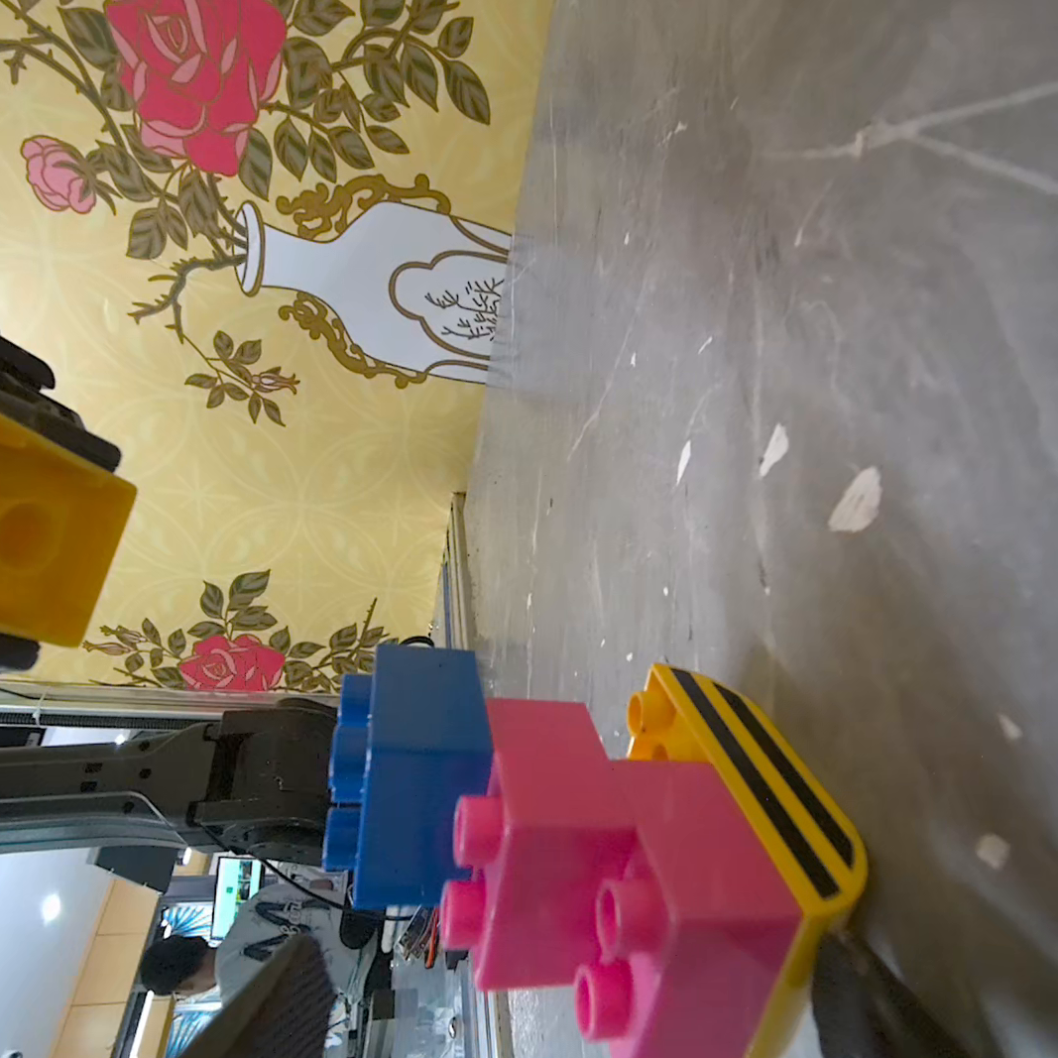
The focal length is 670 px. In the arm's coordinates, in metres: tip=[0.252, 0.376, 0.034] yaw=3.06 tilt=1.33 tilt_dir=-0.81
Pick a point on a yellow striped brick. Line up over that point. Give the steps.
Yellow striped brick: at (771, 806)
Going straight down, the gripper lands at: (564, 973)
Offset right in the picture ≈ 0.018 m
Offset up in the picture ≈ 0.022 m
Picture right, in the arm's axes = (cos(yaw), sin(yaw)) = (cos(3.06), sin(3.06)) = (-0.997, 0.082)
Picture up, in the arm's axes = (-sin(yaw), cos(yaw)) = (-0.082, -0.997)
Move = offset right · picture right + offset up · picture up = 0.018 · (-0.997, 0.082) + 0.022 · (-0.082, -0.997) = (-0.020, -0.020) m
New position = tip + move = (0.252, 0.376) + (-0.020, -0.020) = (0.232, 0.356) m
Distance to move = √((-0.020)² + (-0.020)²) = 0.028 m
Lined up before moving (within 0.02 m)? 0.028 ≥ 0.02, so no
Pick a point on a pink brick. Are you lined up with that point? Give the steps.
Pink brick: at (617, 889)
Going straight down, the gripper lands at: (564, 973)
Offset right in the picture ≈ 0.020 m
Offset up in the picture ≈ 0.013 m
Picture right, in the arm's axes = (cos(yaw), sin(yaw)) = (cos(3.06), sin(3.06)) = (-0.997, 0.082)
Picture up, in the arm's axes = (-sin(yaw), cos(yaw)) = (-0.082, -0.997)
Move = offset right · picture right + offset up · picture up = 0.020 · (-0.997, 0.082) + 0.013 · (-0.082, -0.997) = (-0.021, -0.011) m
New position = tip + move = (0.252, 0.376) + (-0.021, -0.011) = (0.231, 0.365) m
Distance to move = √((-0.021)² + (-0.011)²) = 0.024 m
Lined up (within 0.02 m)? 0.024 ≥ 0.02, so no
